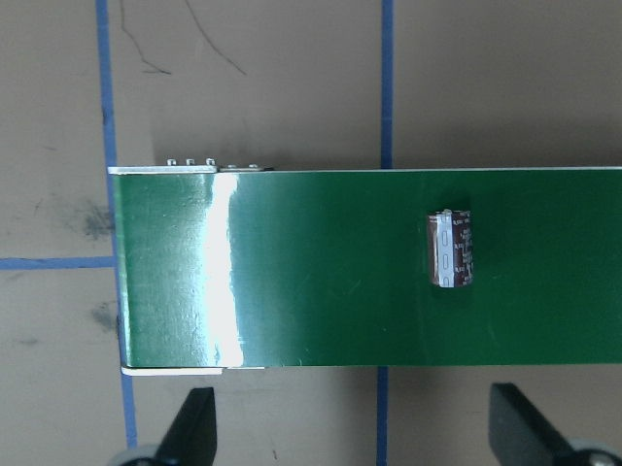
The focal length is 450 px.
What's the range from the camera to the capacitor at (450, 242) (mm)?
I'd estimate 321 mm.

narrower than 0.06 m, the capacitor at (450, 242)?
yes

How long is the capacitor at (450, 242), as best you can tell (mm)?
Looks like 55 mm.

